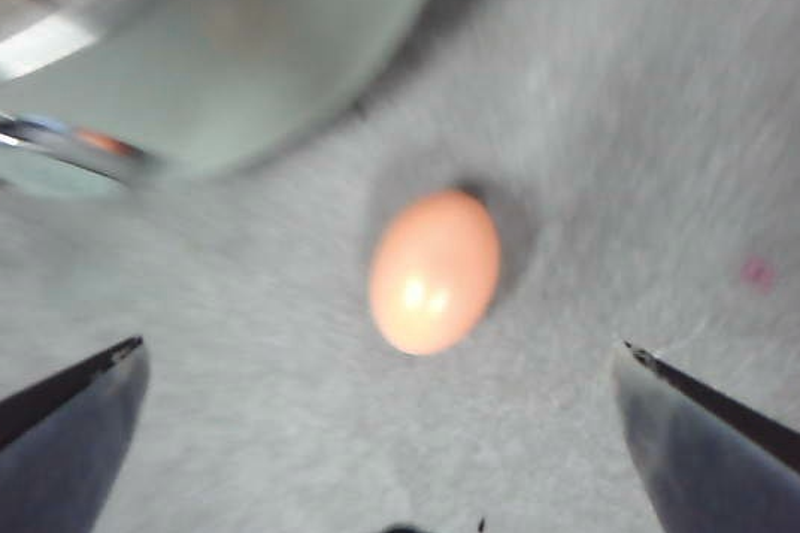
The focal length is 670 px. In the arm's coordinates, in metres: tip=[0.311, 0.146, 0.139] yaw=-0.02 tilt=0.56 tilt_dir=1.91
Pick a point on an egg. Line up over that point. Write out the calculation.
Egg: pixel (435, 270)
Spot straight below the gripper: (455, 345)
Offset right in the picture ≈ -0.005 m
Offset up in the picture ≈ 0.025 m
Picture right, in the arm's axes = (cos(yaw), sin(yaw)) = (cos(-0.02), sin(-0.02)) = (1.000, -0.020)
Picture up, in the arm's axes = (-sin(yaw), cos(yaw)) = (0.020, 1.000)
Move = offset right × picture right + offset up × picture up = -0.005 × (1.000, -0.020) + 0.025 × (0.020, 1.000) = (-0.005, 0.025) m
Target = tip + move = (0.311, 0.146) + (-0.005, 0.025) = (0.306, 0.171) m
Length of the move = √((-0.005)² + 0.025²) = 0.025 m
Lined up already (within 0.02 m)? 0.025 ≥ 0.02, so no
